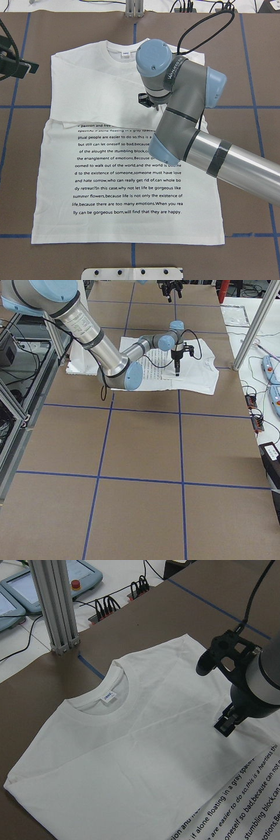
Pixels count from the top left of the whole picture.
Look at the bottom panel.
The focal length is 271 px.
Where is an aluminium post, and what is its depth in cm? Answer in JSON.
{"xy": [56, 607], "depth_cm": 55.4}
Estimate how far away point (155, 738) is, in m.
0.53
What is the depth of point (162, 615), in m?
0.74
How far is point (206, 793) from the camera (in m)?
0.48
